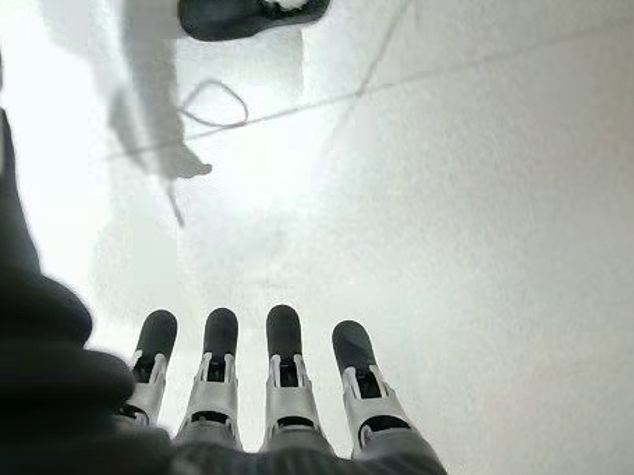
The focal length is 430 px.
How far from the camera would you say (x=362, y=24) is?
22.13 inches

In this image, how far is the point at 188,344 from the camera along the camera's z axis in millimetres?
620

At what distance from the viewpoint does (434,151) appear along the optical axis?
2.061 ft

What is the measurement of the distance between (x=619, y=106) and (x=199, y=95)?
0.55 m

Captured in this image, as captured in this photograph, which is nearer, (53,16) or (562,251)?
(53,16)

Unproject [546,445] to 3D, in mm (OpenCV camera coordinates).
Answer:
(360, 337, 809)

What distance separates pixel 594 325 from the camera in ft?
2.52

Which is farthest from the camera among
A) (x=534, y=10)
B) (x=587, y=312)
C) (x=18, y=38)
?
(x=587, y=312)

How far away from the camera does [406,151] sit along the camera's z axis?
61.9 cm

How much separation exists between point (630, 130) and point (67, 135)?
2.441 ft

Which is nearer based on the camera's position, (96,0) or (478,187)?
(96,0)

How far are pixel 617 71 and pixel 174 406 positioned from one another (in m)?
0.76

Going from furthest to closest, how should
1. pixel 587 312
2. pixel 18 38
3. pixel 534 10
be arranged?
pixel 587 312
pixel 534 10
pixel 18 38

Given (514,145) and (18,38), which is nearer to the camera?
(18,38)

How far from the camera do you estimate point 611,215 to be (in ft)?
2.36

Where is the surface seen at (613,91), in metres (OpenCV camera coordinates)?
(0.377, -0.192, 0.669)

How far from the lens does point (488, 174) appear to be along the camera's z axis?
657 millimetres

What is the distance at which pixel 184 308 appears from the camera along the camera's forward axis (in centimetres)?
60.4

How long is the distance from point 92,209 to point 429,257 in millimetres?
474

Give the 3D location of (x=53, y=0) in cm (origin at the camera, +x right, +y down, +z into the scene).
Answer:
(-30.3, -27.4, 46.8)

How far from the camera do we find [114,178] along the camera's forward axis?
53.5cm

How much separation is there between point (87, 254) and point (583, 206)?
69.2 centimetres

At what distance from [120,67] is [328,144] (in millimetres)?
279
